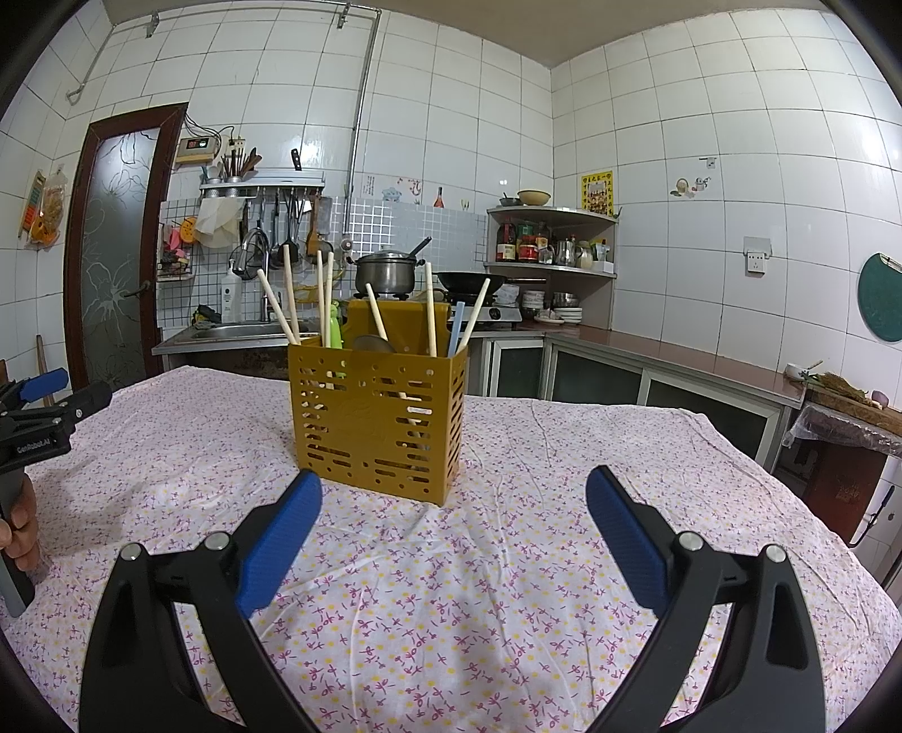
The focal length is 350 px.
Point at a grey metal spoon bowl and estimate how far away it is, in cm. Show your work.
Position in the image: (372, 343)
Endpoints: (353, 342), (391, 344)
Size in pixels = sqrt((391 - 353)**2 + (344 - 342)**2) = 38 px
True size ~ 3.0 cm
Depth = focal length * true size / size in pixels = 350 * 3.0 / 38 = 27.6 cm
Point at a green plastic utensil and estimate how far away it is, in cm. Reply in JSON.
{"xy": [335, 330], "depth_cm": 34.4}
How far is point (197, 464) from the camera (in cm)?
28.1
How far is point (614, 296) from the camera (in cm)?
175.5
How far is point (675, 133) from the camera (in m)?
1.195
